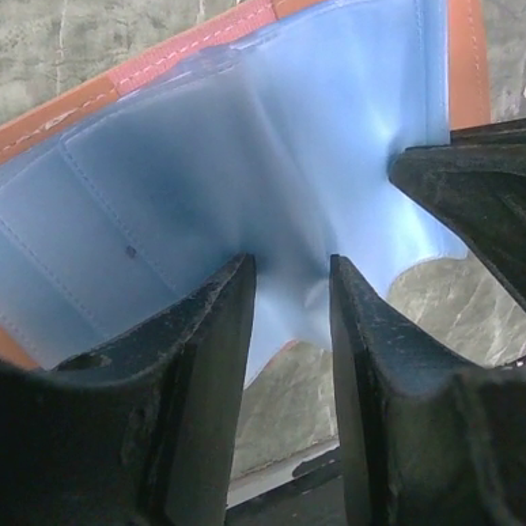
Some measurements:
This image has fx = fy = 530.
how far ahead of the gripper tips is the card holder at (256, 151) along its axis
That'd be 0.017 metres.
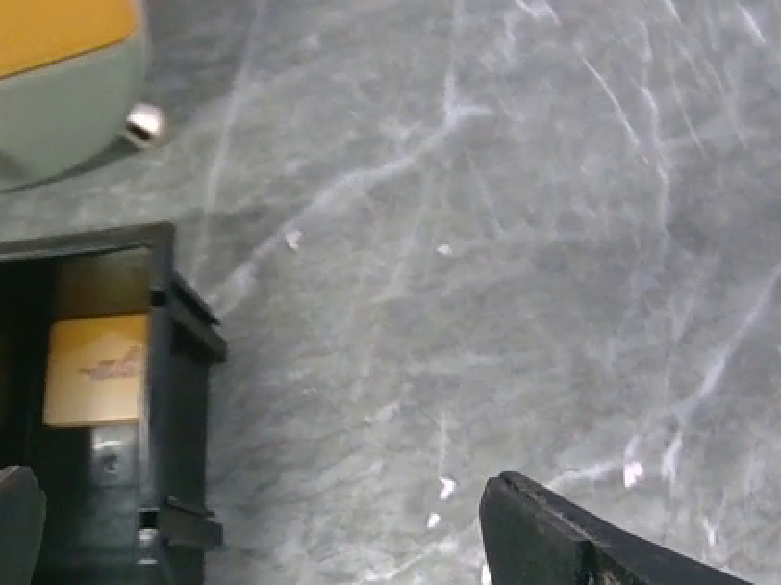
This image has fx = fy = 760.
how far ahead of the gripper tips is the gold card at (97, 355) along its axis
That'd be 0.180 metres.
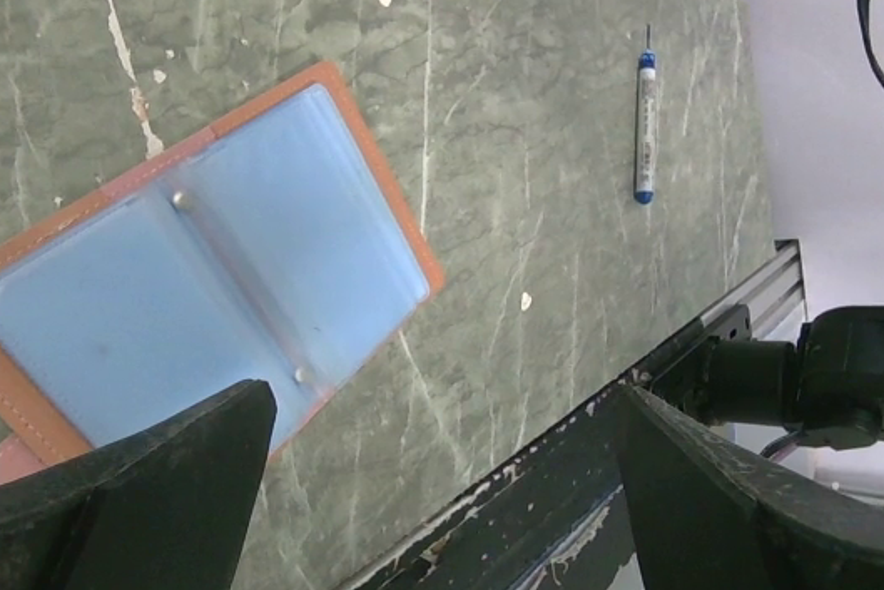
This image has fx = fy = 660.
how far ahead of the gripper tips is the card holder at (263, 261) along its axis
That'd be 0.076 metres.
